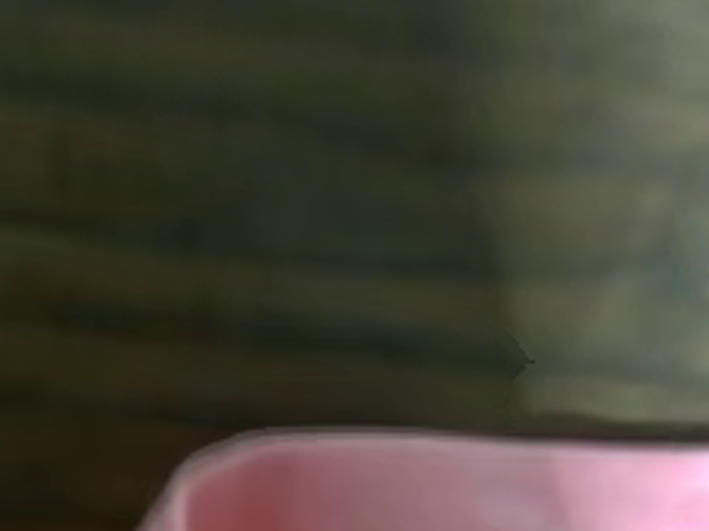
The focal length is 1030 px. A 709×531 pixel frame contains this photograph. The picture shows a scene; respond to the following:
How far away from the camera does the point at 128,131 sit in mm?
99

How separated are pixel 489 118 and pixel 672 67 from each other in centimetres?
2.4

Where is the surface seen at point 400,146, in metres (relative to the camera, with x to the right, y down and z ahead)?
(0.005, -0.012, 0.109)

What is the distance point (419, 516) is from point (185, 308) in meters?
0.032

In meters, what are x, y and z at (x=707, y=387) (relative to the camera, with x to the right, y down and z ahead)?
(0.041, 0.014, 0.123)

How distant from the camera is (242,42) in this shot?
103 millimetres

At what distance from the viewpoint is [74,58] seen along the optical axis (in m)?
0.097

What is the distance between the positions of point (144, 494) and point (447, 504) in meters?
0.031

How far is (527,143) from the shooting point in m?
0.114

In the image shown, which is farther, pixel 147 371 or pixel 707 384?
pixel 707 384

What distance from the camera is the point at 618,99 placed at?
0.117 meters

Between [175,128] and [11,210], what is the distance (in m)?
0.018

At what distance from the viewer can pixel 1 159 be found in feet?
0.313

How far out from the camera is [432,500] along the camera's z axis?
105mm

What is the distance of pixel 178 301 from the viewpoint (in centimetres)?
10.2

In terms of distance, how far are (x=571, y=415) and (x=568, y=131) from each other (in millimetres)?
32

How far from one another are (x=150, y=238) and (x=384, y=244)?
0.025 metres

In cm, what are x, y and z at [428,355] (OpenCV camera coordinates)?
(0.8, 1.0, 11.1)

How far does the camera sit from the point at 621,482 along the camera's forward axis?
0.379ft
